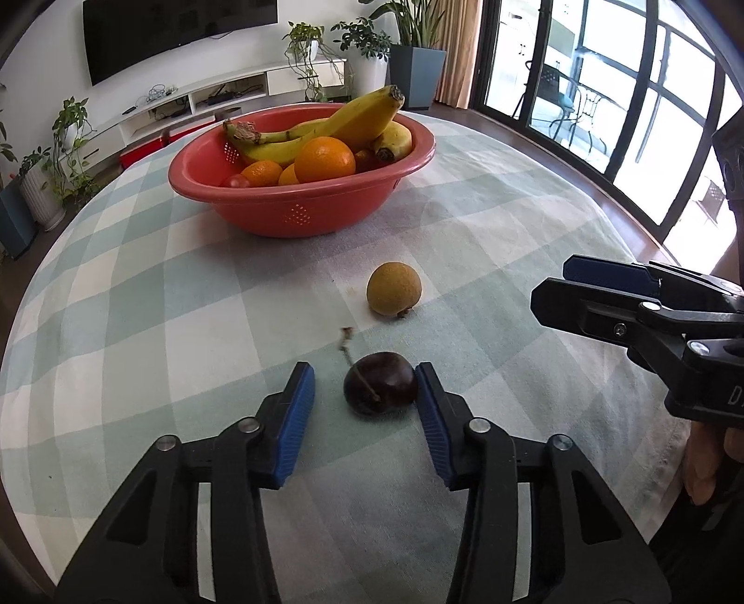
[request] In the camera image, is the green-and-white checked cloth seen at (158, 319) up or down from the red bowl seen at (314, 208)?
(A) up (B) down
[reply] B
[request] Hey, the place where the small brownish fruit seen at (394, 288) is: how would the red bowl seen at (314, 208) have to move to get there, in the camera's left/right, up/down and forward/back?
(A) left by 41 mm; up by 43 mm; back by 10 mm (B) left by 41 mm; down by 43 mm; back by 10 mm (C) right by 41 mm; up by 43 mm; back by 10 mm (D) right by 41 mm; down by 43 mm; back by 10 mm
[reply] D
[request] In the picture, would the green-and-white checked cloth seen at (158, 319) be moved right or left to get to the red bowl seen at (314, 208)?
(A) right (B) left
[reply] A
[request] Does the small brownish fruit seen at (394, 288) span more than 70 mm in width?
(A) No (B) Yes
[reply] A
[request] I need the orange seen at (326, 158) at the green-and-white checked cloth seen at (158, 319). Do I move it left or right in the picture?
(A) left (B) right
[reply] A
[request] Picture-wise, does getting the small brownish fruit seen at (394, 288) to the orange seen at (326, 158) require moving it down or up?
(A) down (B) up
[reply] B
